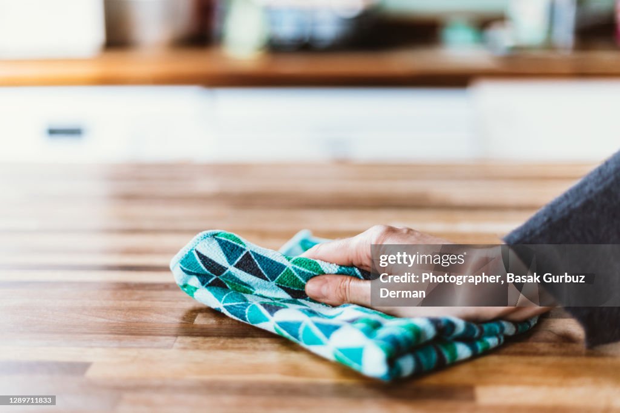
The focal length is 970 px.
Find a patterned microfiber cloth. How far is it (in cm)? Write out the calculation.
Position in the image: (316, 323)
Opposite edges: (173, 258), (497, 344)
Size in pixels = √((497 − 173)² + (344 − 258)²) = 335 px
True size ≈ 21.0 cm
Distance = focal length × true size / size in pixels = 970 × 21.0 / 335 = 60.8 cm
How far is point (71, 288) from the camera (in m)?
0.688
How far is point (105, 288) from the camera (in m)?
0.688
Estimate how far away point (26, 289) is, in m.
0.689
